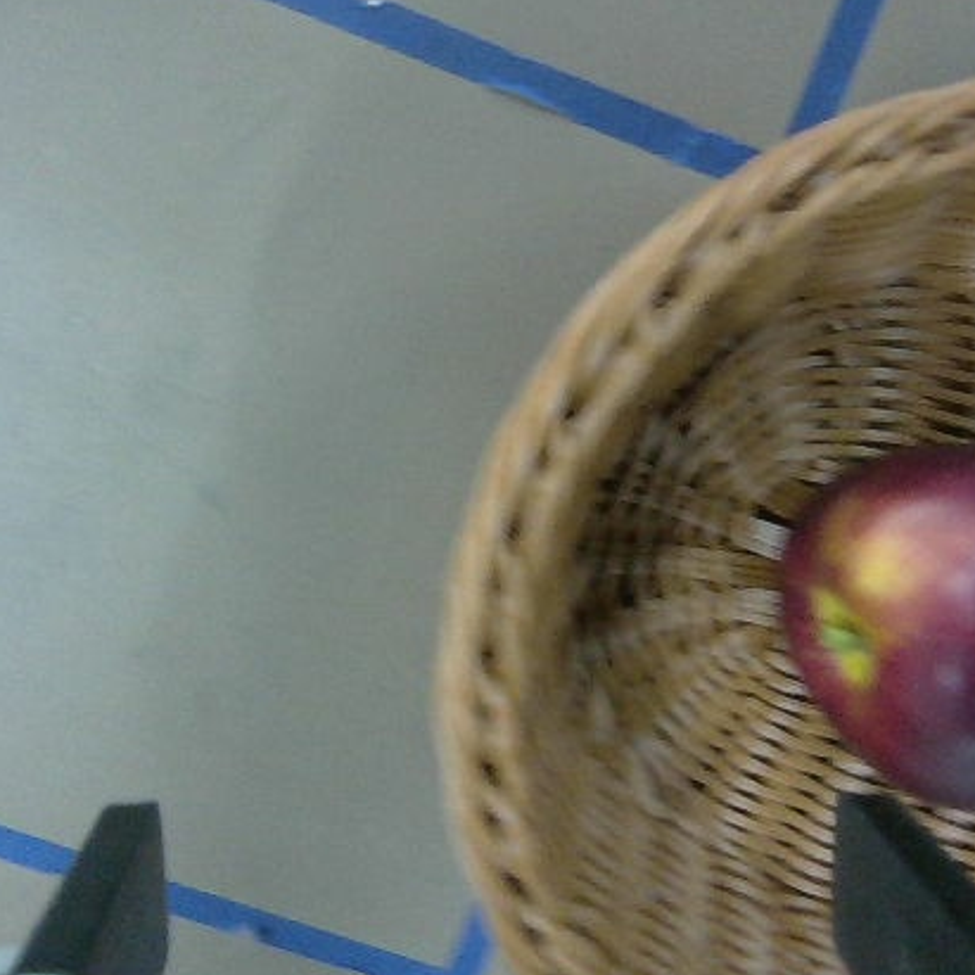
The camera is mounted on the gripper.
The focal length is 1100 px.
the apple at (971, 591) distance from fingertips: 0.110 metres
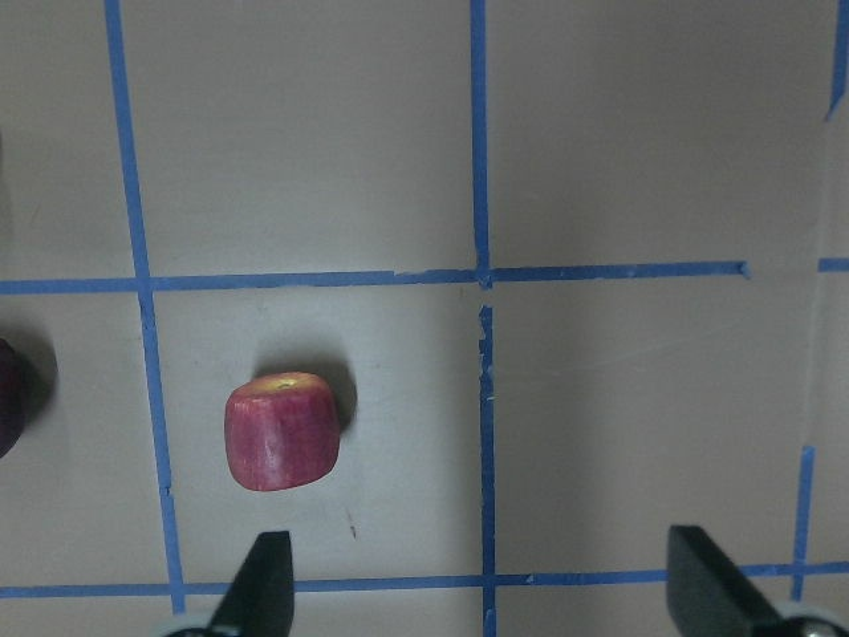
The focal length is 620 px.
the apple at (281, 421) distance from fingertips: 0.245 metres
